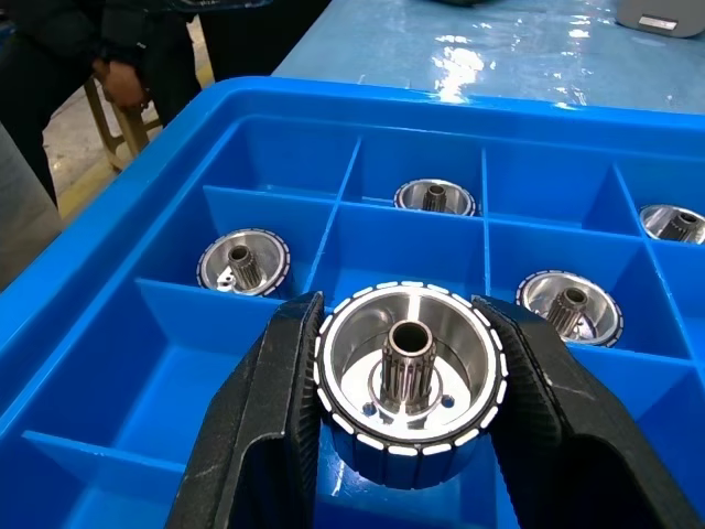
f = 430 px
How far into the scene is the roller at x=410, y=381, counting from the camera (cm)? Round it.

about 7 cm

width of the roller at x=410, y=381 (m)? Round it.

about 0.03 m

